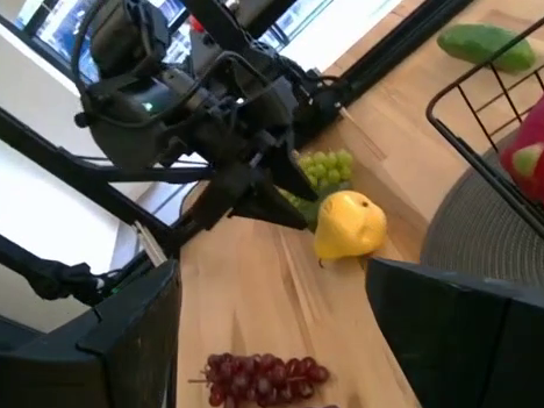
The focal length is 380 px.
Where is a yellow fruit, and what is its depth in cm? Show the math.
Pixel: (351, 227)
Opposite edges: (317, 224), (386, 224)
Size in the image = 386 - 317 = 69 px
Physical size: about 7.6 cm
Depth = focal length * physical size / size in the image = 380 * 7.6 / 69 = 41.9 cm
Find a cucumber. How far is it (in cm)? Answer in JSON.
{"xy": [470, 42], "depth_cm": 47.3}
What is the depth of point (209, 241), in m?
0.712
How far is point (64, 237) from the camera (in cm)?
308.8
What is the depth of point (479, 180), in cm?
38.9
